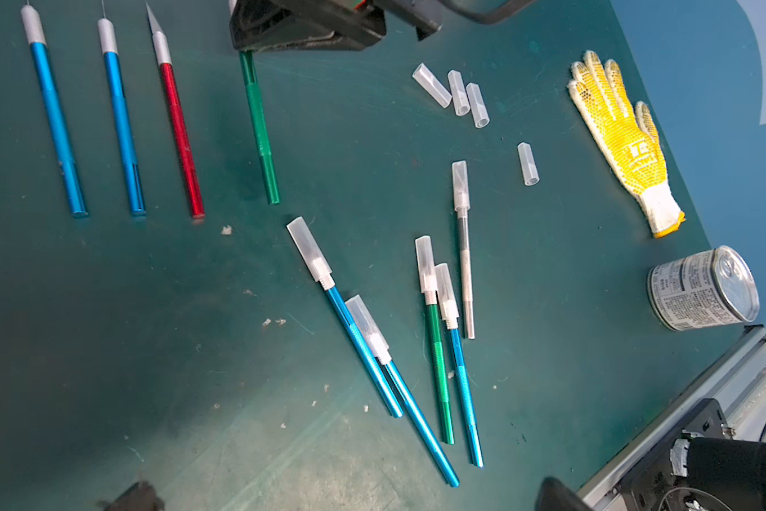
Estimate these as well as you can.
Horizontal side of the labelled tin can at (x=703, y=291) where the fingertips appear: left
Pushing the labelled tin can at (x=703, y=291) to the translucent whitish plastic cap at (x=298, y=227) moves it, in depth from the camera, closer
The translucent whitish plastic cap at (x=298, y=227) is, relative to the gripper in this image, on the left.
